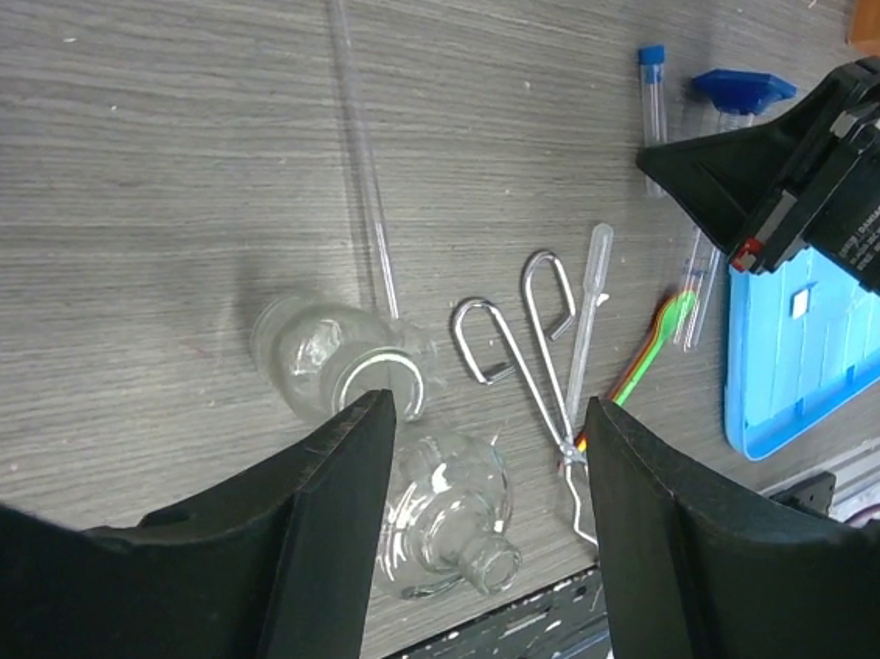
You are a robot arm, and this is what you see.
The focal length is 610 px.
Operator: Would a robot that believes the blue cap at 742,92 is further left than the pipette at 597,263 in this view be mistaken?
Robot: yes
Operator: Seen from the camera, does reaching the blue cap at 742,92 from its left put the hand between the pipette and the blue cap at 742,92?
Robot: yes
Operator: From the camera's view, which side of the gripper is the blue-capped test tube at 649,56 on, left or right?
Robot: right
